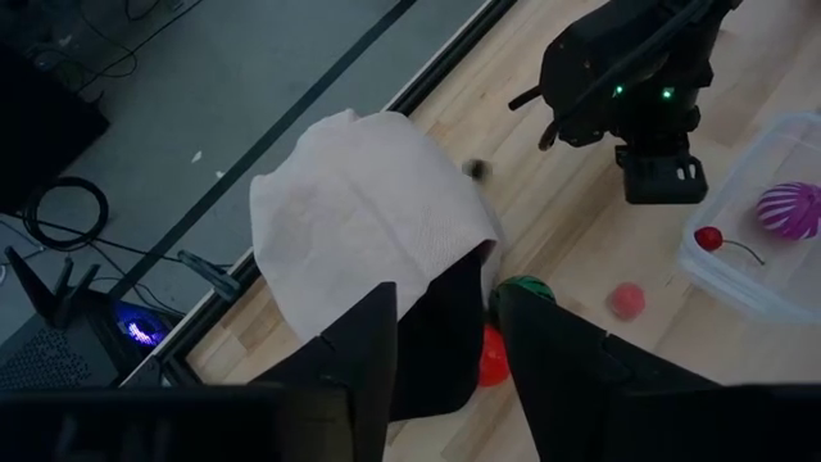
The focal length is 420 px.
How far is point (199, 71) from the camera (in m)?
1.923
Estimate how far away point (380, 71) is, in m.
1.707
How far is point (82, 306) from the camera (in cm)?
74.9
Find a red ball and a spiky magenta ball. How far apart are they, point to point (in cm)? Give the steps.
Red ball: pixel (494, 370), depth ~ 37.3 cm
Spiky magenta ball: pixel (788, 209), depth ~ 37.8 cm
Offset across the image ~ 30.9 cm
Depth offset = 37.8 - 37.3 = 0.5 cm
Straight-line distance = sqrt(offset across the image**2 + depth offset**2) = sqrt(30.9**2 + 0.5**2) = 30.9 cm
